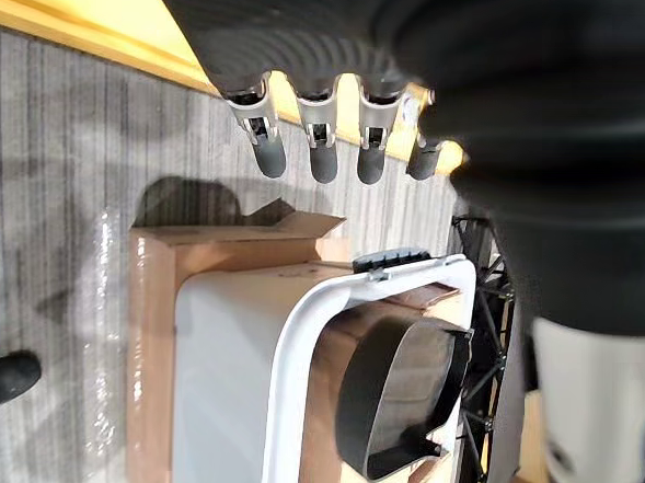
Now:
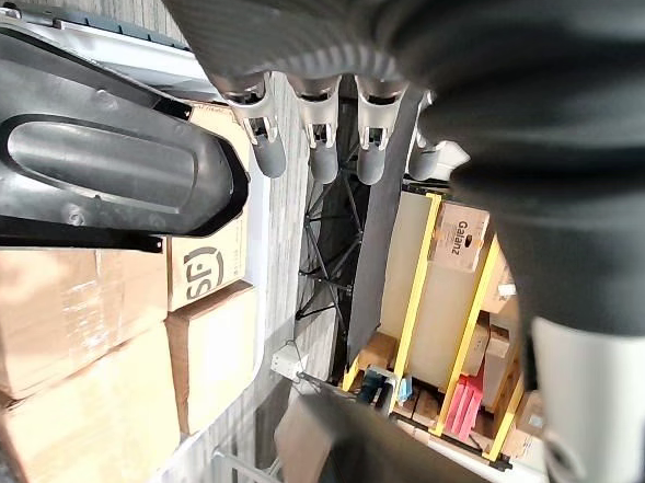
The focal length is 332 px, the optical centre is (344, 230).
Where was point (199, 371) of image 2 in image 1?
out of view
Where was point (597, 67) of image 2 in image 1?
on the gripper
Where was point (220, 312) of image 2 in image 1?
out of view
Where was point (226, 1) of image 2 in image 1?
on the gripper
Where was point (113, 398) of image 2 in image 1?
out of view
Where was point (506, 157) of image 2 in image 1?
on the gripper
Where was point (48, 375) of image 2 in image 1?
out of view
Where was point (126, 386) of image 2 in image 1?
out of view
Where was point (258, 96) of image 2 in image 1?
on the gripper
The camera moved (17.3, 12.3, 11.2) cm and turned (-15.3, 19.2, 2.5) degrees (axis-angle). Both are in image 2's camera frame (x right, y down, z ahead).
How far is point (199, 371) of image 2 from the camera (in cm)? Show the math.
In image 1: out of view, so can't triangulate
Estimated depth ≈ 46.5 cm
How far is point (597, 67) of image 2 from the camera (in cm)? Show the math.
In image 1: it moves with the camera, so can't triangulate
Estimated depth ≈ 4.1 cm
